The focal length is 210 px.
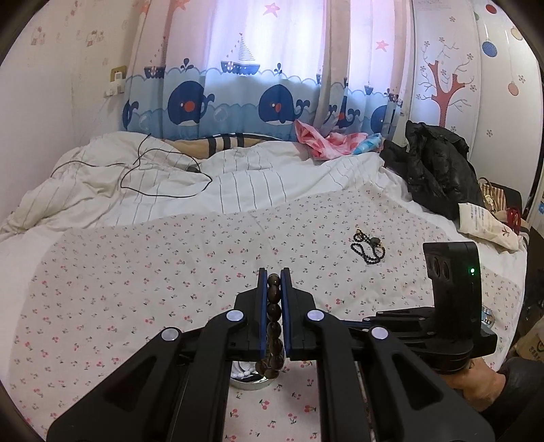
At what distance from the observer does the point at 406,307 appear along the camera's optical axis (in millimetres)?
346

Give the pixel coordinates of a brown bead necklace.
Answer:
(274, 316)

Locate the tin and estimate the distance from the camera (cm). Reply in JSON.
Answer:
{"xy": [250, 377], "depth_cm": 22.0}

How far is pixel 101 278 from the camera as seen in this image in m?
0.337

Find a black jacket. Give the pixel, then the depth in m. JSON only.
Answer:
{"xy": [439, 167], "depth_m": 0.685}

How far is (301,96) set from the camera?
1008 millimetres

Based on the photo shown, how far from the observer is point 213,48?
699 mm

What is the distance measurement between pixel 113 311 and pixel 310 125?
3.608 ft

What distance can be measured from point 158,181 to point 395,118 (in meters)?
1.590

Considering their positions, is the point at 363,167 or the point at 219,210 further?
the point at 363,167

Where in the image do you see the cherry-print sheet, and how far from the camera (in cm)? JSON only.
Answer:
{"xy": [136, 272], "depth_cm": 38.3}

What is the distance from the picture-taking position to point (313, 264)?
46.5 cm

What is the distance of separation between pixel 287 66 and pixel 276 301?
1.150 metres

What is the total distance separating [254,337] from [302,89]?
3.970 ft

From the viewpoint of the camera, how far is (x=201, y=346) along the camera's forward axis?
0.198 feet

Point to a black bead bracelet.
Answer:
(369, 247)

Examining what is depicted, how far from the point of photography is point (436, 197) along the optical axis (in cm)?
66.3

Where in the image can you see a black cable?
(153, 170)

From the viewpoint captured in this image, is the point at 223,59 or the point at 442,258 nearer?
the point at 442,258

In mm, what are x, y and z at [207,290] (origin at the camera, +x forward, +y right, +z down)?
(387, -125, 136)

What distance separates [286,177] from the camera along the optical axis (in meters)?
0.771

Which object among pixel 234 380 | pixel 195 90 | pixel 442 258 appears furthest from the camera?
pixel 195 90

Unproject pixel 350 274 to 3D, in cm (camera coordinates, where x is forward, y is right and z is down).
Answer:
(43.4, 17.7, 11.7)
